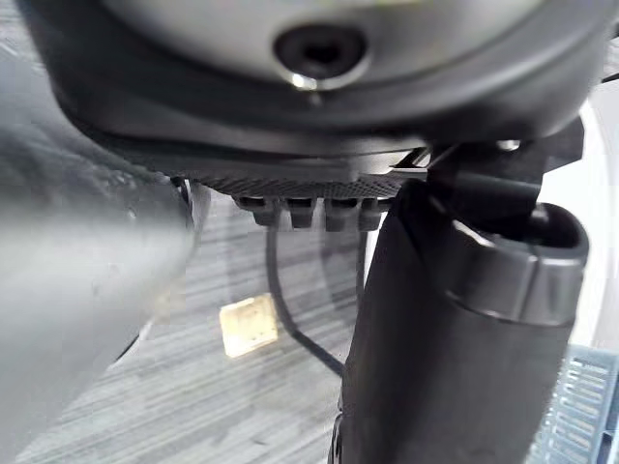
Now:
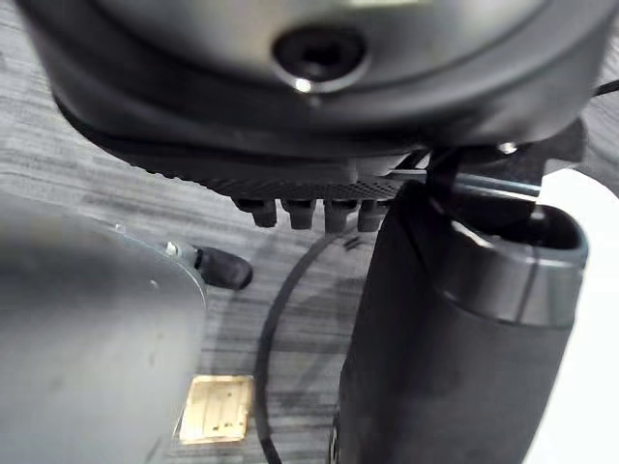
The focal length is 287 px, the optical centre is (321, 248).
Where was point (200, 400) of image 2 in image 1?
[233, 323]
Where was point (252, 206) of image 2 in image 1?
on the gripper
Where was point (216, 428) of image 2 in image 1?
[254, 339]
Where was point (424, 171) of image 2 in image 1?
on the gripper
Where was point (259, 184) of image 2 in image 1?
on the gripper
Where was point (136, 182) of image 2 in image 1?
hidden
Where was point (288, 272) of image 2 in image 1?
hidden
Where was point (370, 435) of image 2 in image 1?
on the gripper
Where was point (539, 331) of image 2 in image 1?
on the gripper
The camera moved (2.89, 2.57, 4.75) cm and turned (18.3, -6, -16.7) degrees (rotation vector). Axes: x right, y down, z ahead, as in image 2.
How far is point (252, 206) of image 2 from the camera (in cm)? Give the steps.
Same point in image 1: it moves with the camera, so can't triangulate
Depth ≈ 12.8 cm
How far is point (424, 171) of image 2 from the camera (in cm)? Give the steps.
Same point in image 1: it moves with the camera, so can't triangulate
Depth ≈ 6.8 cm
